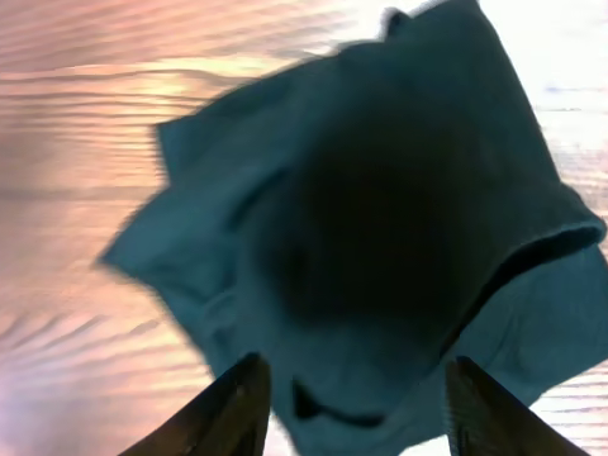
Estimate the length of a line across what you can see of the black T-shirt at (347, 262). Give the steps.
Physical span ~ 24.2 cm
Edges: (190, 336), (554, 166)
Apparent span = sqrt((554 - 190)**2 + (336 - 166)**2) = 402 px
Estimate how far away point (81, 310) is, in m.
0.290
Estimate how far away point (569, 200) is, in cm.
21.1
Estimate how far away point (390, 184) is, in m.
0.222
